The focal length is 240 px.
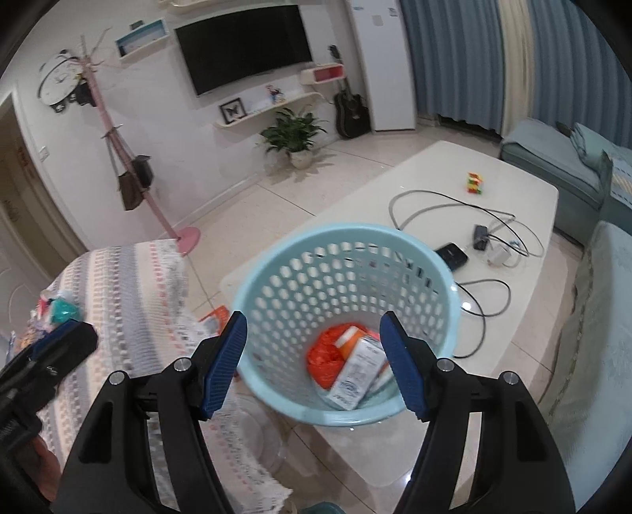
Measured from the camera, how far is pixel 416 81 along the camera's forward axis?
6.214ft

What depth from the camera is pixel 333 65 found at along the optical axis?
1702mm

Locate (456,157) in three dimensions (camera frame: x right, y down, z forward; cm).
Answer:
(64.8, -45.7, 92.0)

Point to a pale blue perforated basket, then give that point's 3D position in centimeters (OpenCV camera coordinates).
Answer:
(277, 277), at (-5.7, 3.0, 35.3)

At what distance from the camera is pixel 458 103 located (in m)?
1.757

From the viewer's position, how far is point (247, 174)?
1938 millimetres

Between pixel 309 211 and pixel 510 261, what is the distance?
47.69 inches

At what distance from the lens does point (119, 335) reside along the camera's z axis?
190mm

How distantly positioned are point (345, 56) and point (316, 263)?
2.516 meters

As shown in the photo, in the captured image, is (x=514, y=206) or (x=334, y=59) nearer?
(x=514, y=206)

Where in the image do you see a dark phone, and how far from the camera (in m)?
(450, 255), 0.567 m

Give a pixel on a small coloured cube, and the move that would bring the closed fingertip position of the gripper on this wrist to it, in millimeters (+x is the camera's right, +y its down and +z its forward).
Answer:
[476, 183], offset (574, -300, 578)

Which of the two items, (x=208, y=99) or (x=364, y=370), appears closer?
(x=364, y=370)

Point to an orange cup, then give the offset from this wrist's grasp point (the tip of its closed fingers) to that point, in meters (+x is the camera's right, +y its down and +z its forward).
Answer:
[348,340], offset (0.057, 0.115, 0.292)

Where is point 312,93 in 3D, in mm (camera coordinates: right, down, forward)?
(-34, -1441, 1806)

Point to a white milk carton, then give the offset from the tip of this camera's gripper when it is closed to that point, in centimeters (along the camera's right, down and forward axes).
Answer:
(358, 370), offset (6.5, 14.2, 22.2)

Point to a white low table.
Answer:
(525, 222)

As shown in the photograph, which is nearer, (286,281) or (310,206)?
(286,281)

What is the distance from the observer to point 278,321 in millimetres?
358

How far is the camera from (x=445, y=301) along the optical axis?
0.245 metres

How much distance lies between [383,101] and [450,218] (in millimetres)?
1940

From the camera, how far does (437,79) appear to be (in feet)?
5.749

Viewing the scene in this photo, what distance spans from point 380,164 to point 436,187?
1102 millimetres
